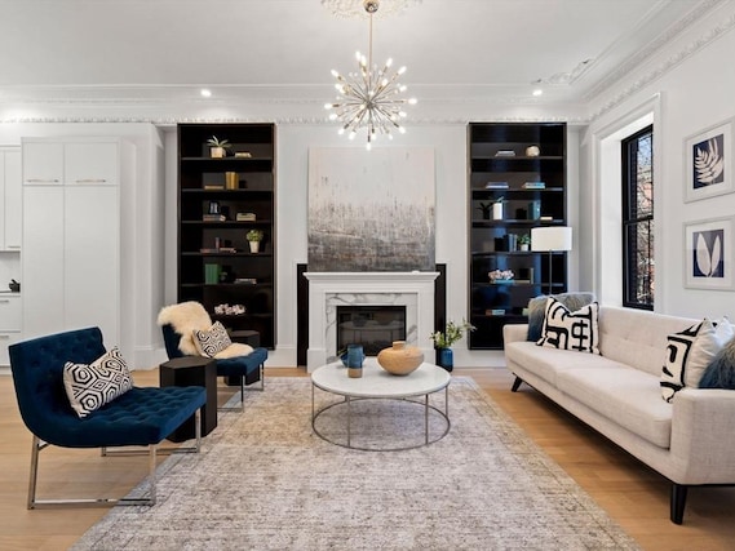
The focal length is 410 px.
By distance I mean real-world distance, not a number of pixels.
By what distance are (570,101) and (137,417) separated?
5.24m

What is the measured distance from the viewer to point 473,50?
12.2 feet

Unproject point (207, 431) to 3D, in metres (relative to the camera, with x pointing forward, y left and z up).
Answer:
(2.82, 1.11, -1.08)

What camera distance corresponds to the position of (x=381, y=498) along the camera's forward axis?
6.62 ft

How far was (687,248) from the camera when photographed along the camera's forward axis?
3212mm

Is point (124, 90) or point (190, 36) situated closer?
point (190, 36)

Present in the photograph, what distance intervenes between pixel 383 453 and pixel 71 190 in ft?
14.5

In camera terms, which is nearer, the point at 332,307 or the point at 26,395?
the point at 26,395

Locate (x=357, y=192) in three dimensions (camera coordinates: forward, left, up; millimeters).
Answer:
(4842, 124, 987)

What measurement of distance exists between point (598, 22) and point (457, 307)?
304 centimetres

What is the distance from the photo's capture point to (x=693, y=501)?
203 centimetres

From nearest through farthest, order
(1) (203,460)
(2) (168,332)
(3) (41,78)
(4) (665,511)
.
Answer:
(4) (665,511) → (1) (203,460) → (2) (168,332) → (3) (41,78)

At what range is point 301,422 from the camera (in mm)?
3053

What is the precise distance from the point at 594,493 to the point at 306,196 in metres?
3.99

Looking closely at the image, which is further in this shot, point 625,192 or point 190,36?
point 625,192

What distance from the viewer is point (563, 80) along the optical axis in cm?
433

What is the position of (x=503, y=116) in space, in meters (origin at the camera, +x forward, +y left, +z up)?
(4.78, -1.61, 1.88)

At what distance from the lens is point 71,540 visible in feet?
5.81

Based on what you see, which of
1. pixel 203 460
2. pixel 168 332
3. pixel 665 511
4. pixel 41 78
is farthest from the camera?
pixel 41 78

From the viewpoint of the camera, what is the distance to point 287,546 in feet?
5.50

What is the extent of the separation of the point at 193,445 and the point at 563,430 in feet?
8.45

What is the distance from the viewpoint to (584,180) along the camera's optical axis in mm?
4862

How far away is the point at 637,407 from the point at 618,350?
128cm
